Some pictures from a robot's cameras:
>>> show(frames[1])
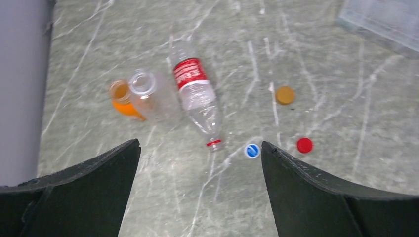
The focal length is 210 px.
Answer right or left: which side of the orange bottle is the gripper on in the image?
right

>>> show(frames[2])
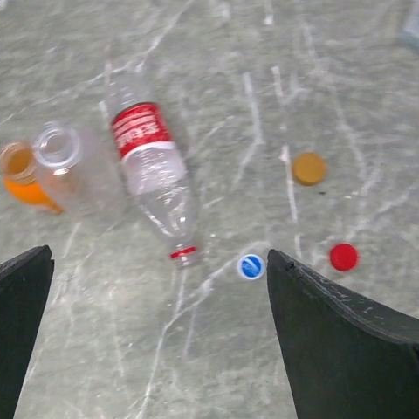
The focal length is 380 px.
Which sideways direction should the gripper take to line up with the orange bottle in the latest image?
left

